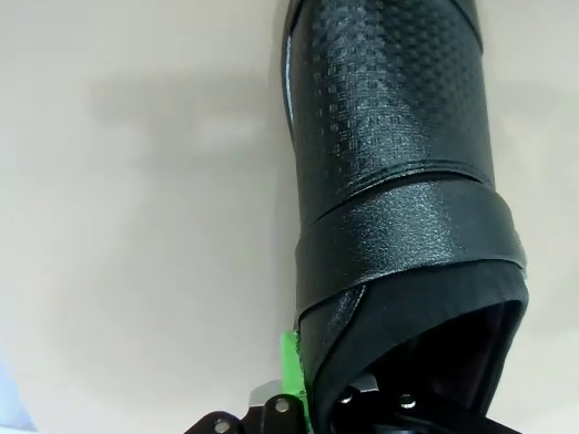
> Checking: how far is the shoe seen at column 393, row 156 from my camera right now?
About 11.5cm from the camera.
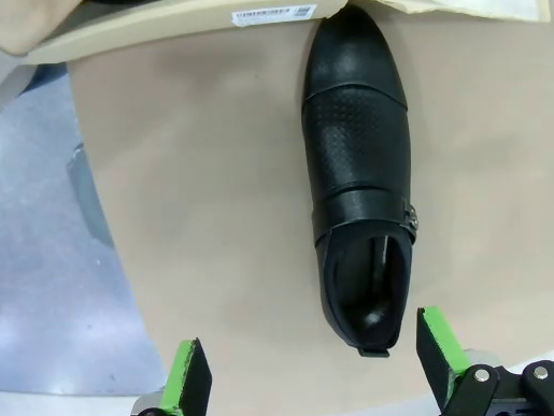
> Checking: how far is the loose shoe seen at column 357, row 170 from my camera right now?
About 26.8cm from the camera.
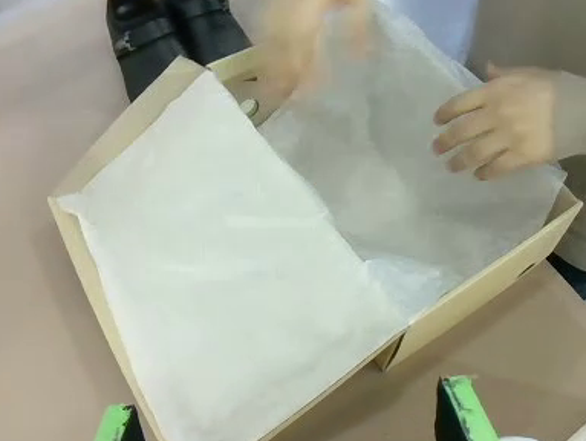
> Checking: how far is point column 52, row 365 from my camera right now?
About 51.9cm from the camera.
